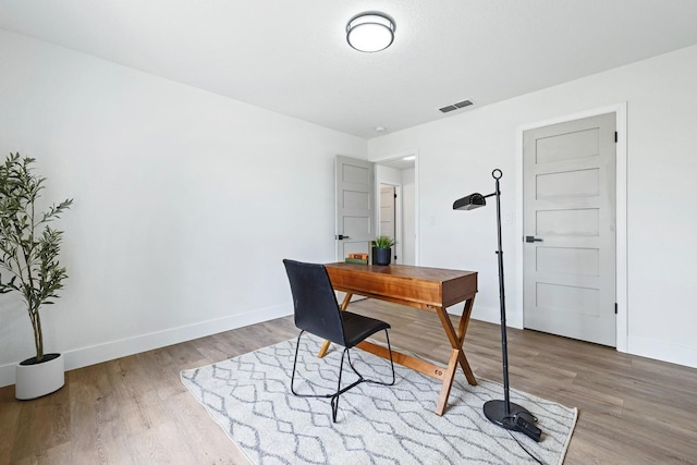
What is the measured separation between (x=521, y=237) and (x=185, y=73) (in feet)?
12.3

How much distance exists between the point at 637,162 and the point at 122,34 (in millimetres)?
4261

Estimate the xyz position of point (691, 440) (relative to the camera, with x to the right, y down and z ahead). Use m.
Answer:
(1.79, 1.08, 1.59)

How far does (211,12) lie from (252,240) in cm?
219

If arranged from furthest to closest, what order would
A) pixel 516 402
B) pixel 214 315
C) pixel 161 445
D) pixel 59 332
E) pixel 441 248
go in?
pixel 441 248
pixel 214 315
pixel 59 332
pixel 516 402
pixel 161 445

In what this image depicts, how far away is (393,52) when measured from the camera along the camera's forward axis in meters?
2.47

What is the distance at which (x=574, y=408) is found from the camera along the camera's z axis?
186 centimetres

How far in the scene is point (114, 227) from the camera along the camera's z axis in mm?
2625

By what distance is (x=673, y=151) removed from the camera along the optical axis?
2488 mm

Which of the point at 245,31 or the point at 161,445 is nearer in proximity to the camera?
the point at 161,445

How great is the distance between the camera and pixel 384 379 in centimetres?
223

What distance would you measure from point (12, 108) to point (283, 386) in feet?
9.17

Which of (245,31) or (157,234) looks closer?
(245,31)

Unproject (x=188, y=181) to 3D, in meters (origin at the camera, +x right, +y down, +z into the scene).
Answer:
(-1.60, -0.51, 3.05)

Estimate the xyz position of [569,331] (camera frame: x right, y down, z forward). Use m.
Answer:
(2.20, 0.99, 3.04)

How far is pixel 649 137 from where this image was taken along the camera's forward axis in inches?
102

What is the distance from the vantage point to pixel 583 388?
2107 mm

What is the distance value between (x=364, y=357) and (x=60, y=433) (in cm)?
195

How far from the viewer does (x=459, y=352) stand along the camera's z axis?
193cm

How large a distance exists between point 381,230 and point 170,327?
508 cm

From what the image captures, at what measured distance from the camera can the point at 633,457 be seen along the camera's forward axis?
1.47m

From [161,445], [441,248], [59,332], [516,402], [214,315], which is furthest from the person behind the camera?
[441,248]

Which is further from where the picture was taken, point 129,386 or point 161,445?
point 129,386
